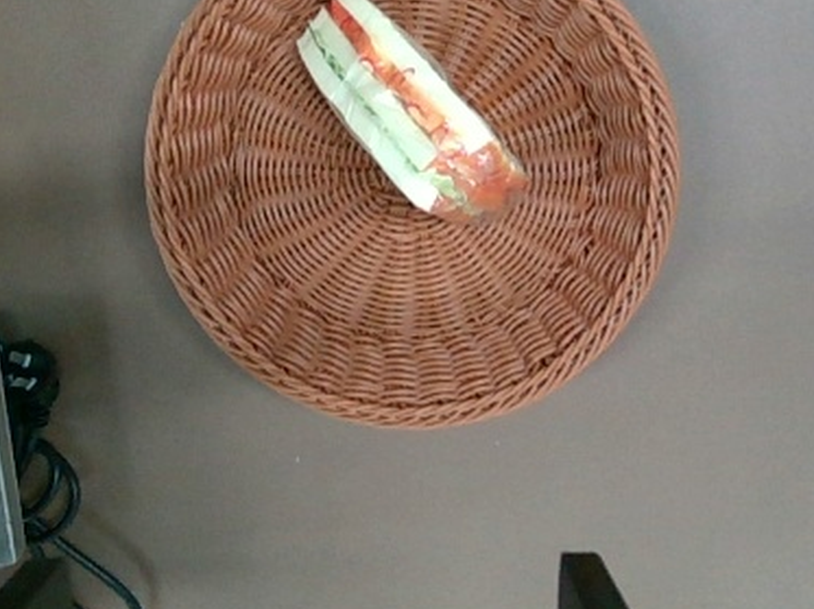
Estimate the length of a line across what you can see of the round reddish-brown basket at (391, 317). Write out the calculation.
Real span ≈ 29.0 cm
Edge pixels: (147, 163), (677, 163)
Apparent span = 677 − 147 = 530 px
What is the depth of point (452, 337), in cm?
53.0
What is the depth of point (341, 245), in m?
0.517
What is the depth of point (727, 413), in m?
0.557
